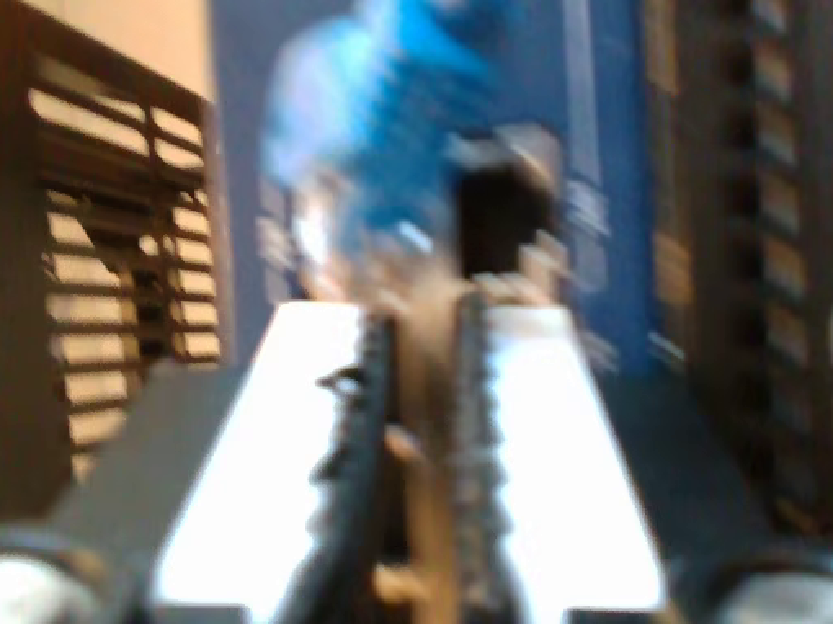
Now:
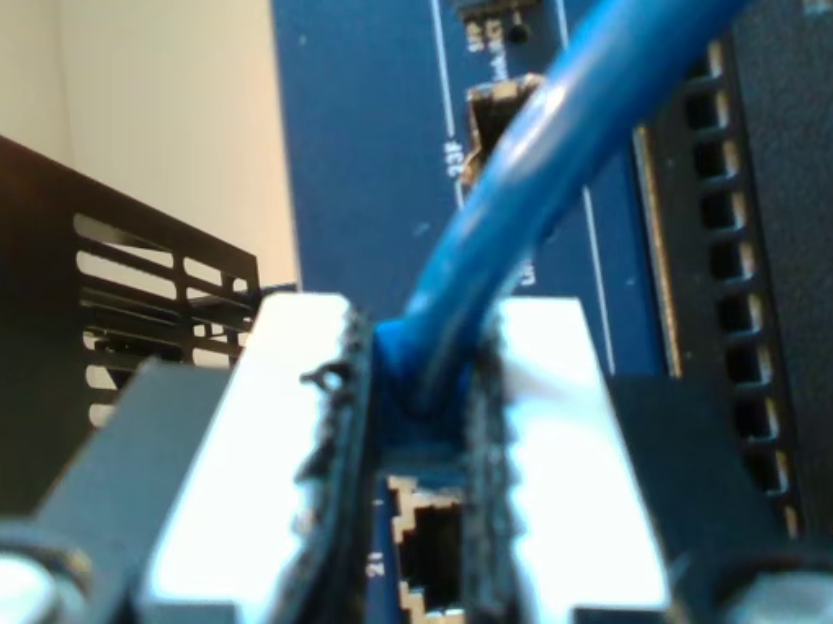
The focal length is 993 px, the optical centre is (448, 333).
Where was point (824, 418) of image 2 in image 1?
out of view
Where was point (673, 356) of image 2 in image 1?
[662, 123]
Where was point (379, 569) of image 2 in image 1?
hidden
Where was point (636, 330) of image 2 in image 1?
[619, 101]
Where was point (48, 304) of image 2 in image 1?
out of view
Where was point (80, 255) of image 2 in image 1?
[33, 93]
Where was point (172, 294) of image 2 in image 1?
[142, 146]
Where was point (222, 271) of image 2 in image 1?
[199, 127]
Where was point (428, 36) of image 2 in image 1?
out of view
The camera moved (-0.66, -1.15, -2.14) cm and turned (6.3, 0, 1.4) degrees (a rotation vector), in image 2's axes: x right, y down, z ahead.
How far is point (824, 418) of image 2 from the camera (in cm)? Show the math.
Match in image 1: out of view, so can't triangulate
Estimated depth ≈ 10.3 cm
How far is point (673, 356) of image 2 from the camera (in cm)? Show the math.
Match in image 1: (662, 123)
Lens distortion: small
Corrected for the turn = (662, 123) rotated by (-6.3, 0, -1.4) degrees = (655, 230)
Shift in y = 230 - 356 = -126 px
Pixels from centre = 230 - 333 = -103 px
Depth = (focal length * move down - pixels from centre * move ahead) / shift = (993 * (-1.15) - (-103) * (-2.14)) / (-126) = (-1141.95 - 220.42) / (-126) = -1362.37 / (-126) = 10.8 cm
